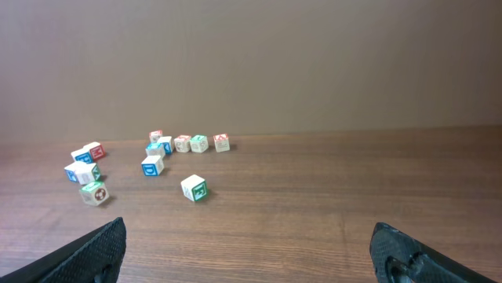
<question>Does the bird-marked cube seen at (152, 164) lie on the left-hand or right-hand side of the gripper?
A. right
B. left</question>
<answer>B</answer>
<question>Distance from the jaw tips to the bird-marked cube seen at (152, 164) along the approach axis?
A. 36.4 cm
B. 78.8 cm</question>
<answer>A</answer>
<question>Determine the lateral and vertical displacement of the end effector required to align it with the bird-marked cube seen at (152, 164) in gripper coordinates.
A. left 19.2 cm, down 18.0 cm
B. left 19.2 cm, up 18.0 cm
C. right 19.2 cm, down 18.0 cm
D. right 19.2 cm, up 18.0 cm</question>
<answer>A</answer>
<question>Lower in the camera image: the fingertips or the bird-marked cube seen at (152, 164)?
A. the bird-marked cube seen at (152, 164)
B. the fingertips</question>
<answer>B</answer>
